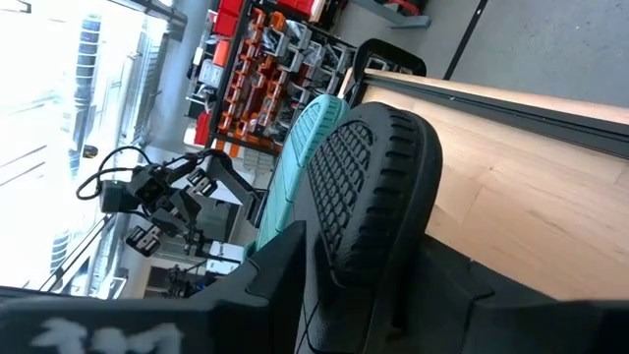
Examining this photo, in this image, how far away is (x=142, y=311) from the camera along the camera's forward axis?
3.4cm

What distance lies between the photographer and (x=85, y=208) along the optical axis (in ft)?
15.475

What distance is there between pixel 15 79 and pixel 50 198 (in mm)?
1646

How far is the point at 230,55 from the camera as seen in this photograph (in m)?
2.095

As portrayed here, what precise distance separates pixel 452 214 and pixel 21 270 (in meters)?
5.297

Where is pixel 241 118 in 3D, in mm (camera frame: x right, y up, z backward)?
(-559, 453, -2373)

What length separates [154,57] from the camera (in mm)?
4585

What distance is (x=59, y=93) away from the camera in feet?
11.928

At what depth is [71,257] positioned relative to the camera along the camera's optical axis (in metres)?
4.084

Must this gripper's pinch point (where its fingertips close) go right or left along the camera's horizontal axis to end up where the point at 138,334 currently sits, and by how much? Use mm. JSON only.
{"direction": "left", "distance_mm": 31}

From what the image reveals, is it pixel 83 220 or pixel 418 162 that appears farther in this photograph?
pixel 83 220

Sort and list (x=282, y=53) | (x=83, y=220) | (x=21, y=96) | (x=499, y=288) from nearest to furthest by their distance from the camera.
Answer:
1. (x=499, y=288)
2. (x=282, y=53)
3. (x=21, y=96)
4. (x=83, y=220)

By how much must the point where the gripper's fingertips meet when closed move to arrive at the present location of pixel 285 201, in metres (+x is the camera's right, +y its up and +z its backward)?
(-0.030, 0.004, -0.100)

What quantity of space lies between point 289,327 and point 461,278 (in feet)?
0.135

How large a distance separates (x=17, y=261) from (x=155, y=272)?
160.9 centimetres

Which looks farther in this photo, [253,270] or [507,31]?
[507,31]

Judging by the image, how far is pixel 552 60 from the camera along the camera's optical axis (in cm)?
122.7

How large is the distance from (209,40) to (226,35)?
0.148 meters

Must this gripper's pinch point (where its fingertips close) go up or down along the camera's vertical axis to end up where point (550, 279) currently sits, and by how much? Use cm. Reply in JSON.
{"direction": "down", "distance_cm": 6.0}

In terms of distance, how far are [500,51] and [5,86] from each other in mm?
4129

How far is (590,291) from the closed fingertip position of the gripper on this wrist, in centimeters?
21.7

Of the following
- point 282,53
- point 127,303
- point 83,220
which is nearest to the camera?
point 127,303

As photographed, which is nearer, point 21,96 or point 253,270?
point 253,270

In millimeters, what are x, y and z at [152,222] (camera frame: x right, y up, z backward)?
(-296, -80, -570)

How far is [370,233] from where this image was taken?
8.3cm

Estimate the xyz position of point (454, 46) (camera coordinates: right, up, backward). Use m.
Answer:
(0.820, 0.779, -1.850)

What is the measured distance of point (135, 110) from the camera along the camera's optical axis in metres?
4.837
